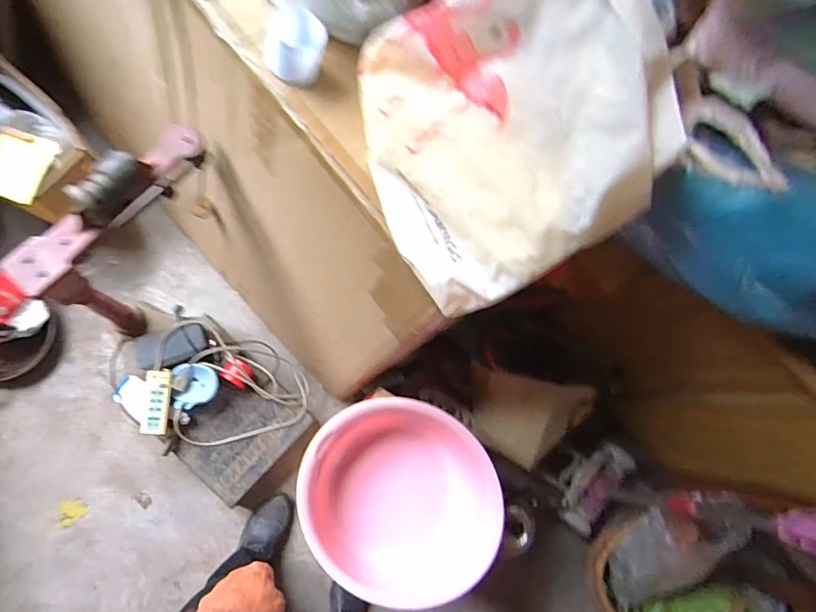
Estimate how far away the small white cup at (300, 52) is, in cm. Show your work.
Edge pixels: (295, 7), (295, 86)
Real size ~ 10.3 cm
Size in the image = 86 - 7 = 79 px
Focal length ~ 470 px
Depth = focal length * real size / size in the image = 470 * 10.3 / 79 = 61.3 cm
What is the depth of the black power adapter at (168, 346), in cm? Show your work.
Edge pixels: (136, 361), (212, 334)
Real size ~ 19.7 cm
Size in the image = sqrt((212 - 136)**2 + (361 - 334)**2) = 81 px
Depth = focal length * real size / size in the image = 470 * 19.7 / 81 = 114.3 cm
